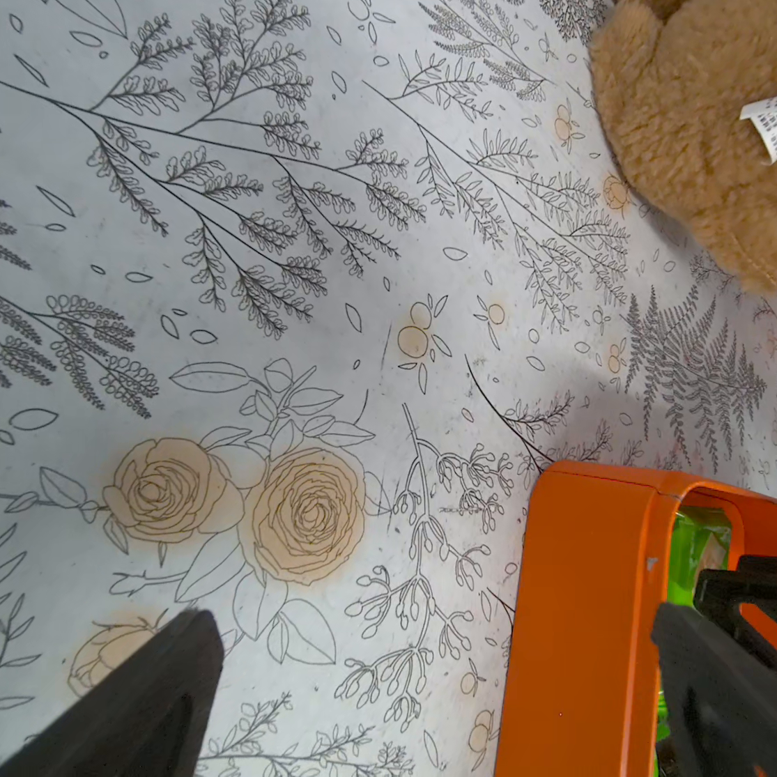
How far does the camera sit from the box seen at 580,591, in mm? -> 168 mm
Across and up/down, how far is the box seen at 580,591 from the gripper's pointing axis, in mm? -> 55 mm to the right, 56 mm down
